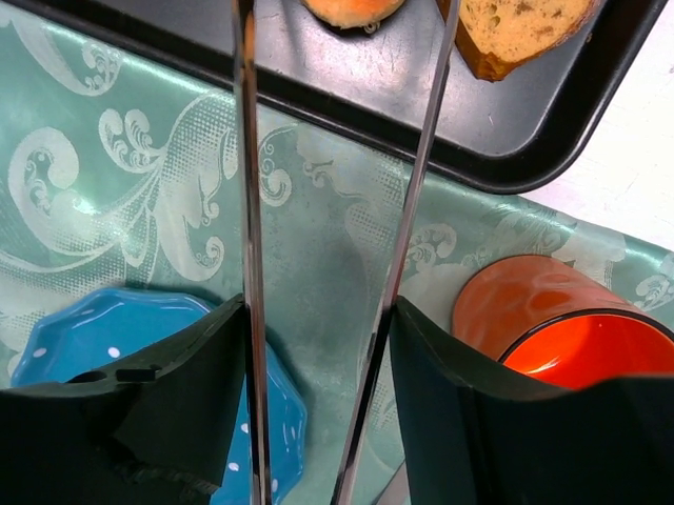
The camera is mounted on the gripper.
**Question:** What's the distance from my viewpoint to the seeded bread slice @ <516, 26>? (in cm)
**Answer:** 18.3 centimeters

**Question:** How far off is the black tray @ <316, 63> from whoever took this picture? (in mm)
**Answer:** 214 millimeters

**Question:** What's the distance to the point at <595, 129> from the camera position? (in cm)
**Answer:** 21.4 centimeters

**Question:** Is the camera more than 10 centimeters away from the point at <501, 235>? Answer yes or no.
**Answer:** Yes

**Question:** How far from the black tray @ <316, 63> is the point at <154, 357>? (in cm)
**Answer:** 17.8 centimeters

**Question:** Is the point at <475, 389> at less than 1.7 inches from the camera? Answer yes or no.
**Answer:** No

